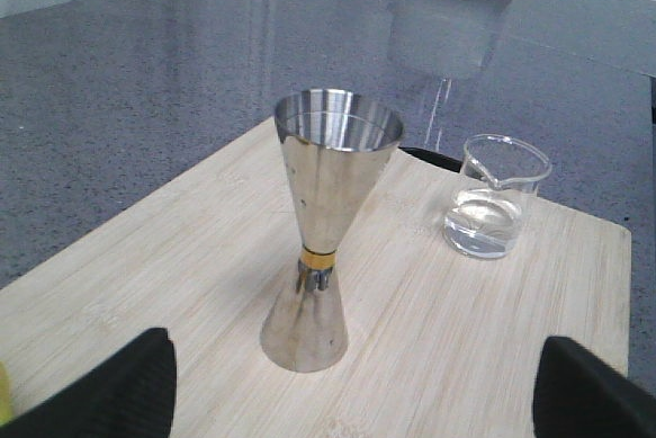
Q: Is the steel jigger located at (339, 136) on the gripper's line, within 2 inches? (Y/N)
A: Y
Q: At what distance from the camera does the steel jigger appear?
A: ~8.5 inches
